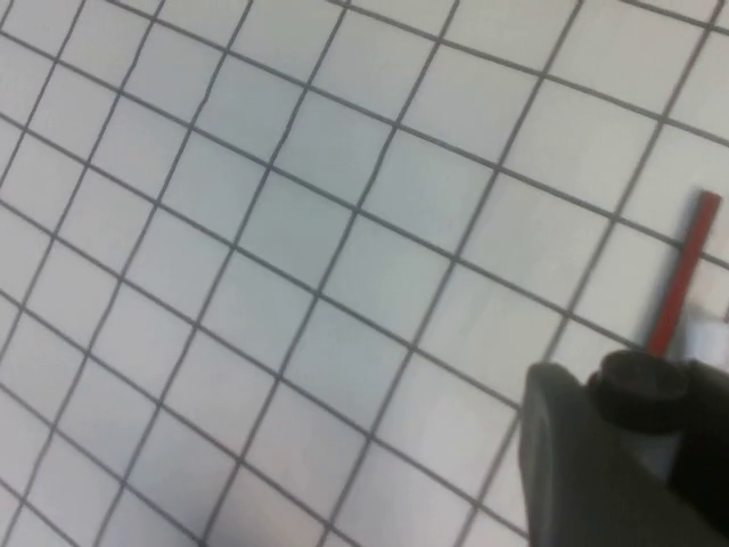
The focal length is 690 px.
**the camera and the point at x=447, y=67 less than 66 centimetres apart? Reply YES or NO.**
YES.

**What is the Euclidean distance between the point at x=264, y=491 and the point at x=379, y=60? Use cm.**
Roughly 19.6 centimetres in a straight line.

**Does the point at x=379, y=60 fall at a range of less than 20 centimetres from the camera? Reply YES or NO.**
NO.

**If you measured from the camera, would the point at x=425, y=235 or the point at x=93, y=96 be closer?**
Going with the point at x=425, y=235.

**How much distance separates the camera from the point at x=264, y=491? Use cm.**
Somewhere near 29.9 centimetres.

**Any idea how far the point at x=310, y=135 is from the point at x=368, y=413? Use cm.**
It comes to 12.8 centimetres.

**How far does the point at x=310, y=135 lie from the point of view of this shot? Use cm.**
31.4 centimetres, roughly.

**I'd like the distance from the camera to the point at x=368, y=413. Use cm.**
That's 28.6 centimetres.

